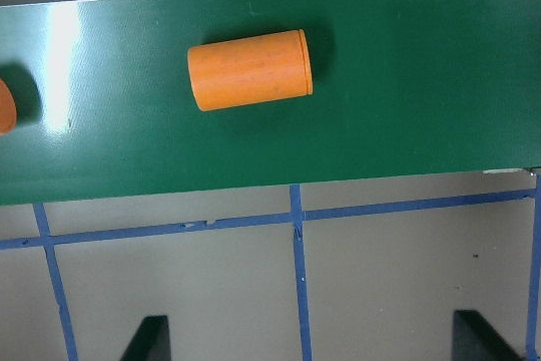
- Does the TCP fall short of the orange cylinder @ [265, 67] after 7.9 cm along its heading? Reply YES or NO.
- YES
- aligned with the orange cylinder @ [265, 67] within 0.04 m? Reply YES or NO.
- NO
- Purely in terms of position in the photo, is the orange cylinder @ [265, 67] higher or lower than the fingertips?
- higher
